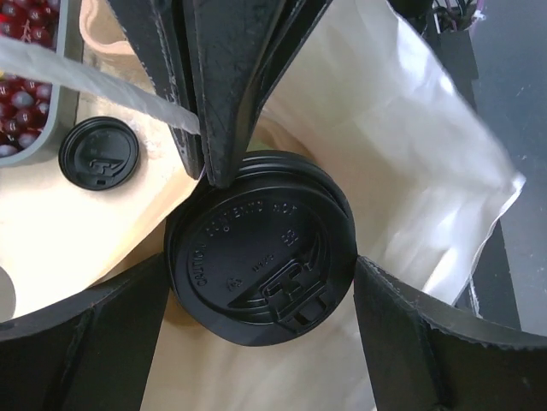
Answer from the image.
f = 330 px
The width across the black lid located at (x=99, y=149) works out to 9.1 centimetres.
